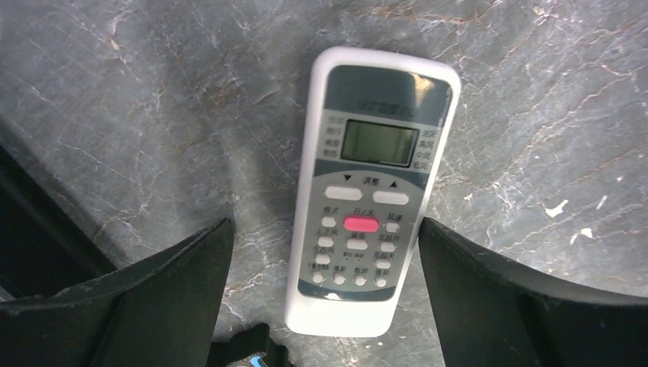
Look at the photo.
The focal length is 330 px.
<question>Quick one: fingertip distance to the long white plastic remote control at <383, 95>? In metres, please.</question>
<answer>roughly 0.064m</answer>
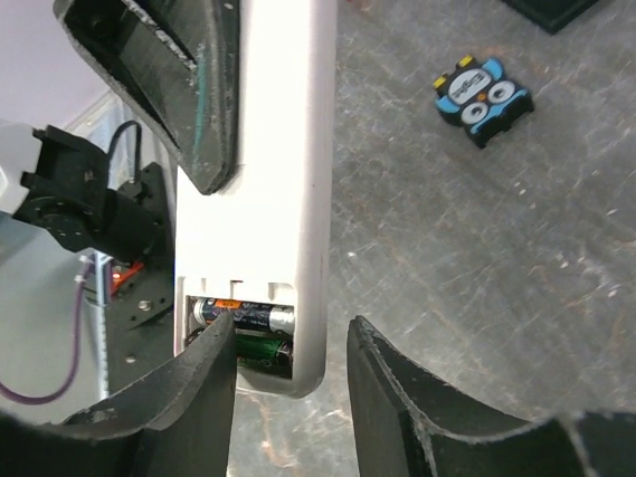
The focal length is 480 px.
<question>Quick one: fingertip distance to the small green-marked battery at <266, 354>? In metres, please.</question>
<answer>roughly 0.014m</answer>
